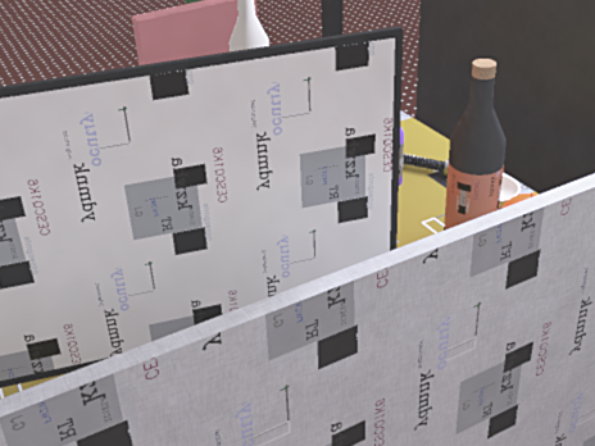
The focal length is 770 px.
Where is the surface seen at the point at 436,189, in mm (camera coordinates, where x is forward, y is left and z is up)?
(1336, -238, 59)

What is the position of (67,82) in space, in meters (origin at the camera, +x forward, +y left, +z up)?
(0.692, 0.212, 0.129)

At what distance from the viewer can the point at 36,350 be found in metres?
0.844

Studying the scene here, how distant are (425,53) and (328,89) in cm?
108.4

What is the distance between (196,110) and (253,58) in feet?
0.247

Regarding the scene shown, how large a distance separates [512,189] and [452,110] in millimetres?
519

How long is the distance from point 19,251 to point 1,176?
0.089 m

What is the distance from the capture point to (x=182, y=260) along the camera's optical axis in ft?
2.739

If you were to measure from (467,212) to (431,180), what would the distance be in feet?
0.825

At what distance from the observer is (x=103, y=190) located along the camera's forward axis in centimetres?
76.2

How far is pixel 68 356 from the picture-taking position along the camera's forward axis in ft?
2.825

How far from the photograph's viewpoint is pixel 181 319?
87.8 centimetres

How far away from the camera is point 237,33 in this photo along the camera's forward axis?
142.0 centimetres

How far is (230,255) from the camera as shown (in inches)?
33.43

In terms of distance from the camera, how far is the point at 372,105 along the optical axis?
0.797 m

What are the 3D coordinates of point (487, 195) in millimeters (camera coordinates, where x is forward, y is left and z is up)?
(1100, -267, 40)

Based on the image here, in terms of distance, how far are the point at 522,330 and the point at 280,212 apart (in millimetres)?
336

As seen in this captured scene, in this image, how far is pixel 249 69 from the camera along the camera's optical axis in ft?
2.416
